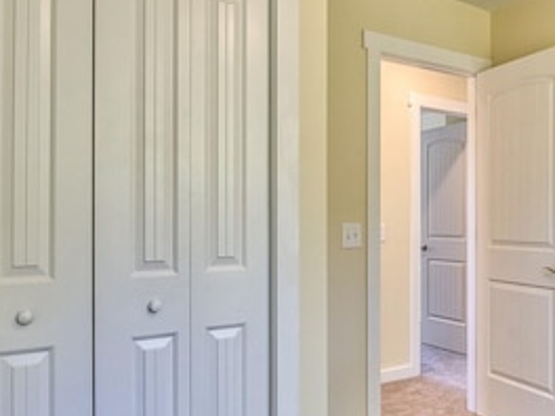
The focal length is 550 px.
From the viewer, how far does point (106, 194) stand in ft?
5.74

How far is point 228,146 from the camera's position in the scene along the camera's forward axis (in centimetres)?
189

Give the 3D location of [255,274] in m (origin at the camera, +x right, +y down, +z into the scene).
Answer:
(-0.05, 0.22, 1.91)

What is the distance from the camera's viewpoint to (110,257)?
176cm

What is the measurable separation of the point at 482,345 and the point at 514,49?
174 cm

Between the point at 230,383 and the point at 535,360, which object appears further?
the point at 535,360

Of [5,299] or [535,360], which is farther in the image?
[535,360]

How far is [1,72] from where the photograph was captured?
5.51 feet

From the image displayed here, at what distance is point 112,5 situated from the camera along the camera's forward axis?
1.77 metres

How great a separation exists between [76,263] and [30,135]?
0.36 meters

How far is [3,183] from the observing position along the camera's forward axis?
66.0 inches

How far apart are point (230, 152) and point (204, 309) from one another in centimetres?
51

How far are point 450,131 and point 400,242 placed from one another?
4.41ft

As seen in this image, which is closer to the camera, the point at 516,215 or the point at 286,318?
the point at 286,318

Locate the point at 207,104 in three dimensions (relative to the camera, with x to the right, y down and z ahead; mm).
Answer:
(-189, -326, 1863)

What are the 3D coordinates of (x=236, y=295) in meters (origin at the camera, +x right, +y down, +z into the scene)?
(-0.11, 0.29, 1.89)

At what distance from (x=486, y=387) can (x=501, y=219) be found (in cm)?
98

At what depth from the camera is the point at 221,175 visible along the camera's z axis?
1.88 meters

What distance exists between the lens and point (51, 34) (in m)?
1.72

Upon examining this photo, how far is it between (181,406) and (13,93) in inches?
39.4

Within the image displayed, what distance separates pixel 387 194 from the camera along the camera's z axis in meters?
4.08
